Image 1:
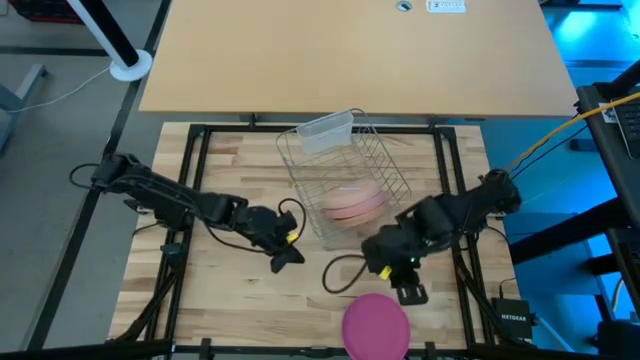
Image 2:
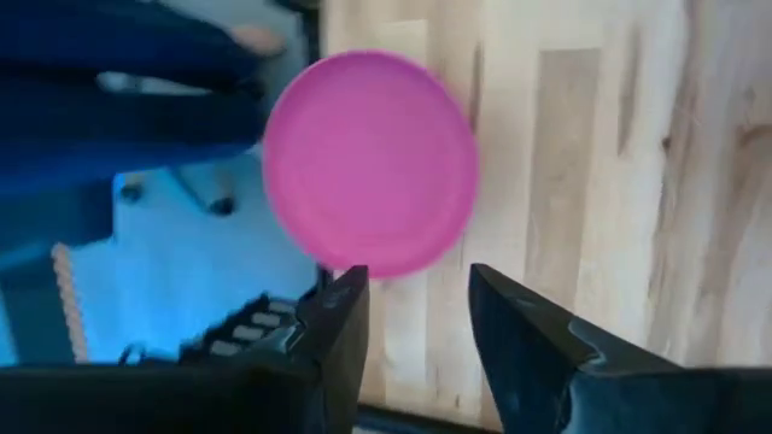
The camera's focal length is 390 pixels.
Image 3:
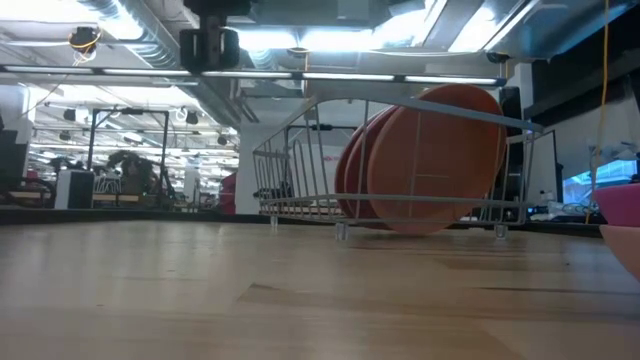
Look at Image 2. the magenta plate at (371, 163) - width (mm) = 193
